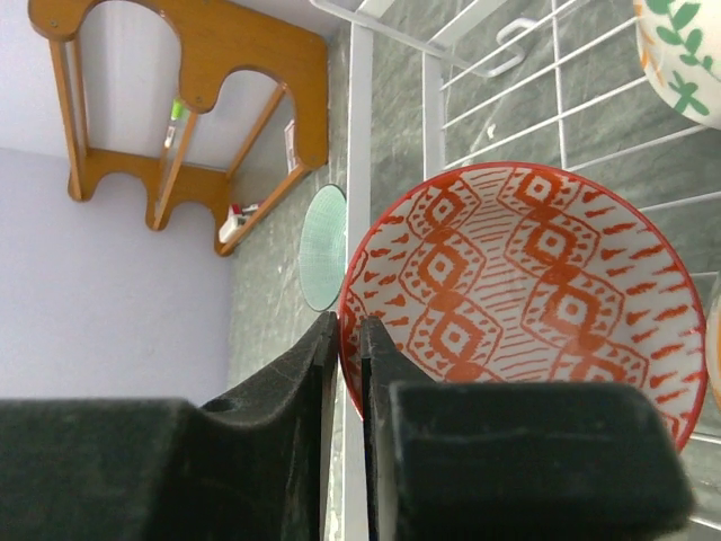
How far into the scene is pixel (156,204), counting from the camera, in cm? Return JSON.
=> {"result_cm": 85.6}
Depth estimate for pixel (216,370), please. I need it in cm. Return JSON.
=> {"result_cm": 92.8}
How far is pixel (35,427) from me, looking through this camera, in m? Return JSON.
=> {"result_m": 0.033}
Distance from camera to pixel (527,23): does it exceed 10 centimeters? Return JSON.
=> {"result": true}
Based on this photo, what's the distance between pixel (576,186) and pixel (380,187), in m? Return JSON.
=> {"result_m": 0.295}
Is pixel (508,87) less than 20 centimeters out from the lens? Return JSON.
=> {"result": false}
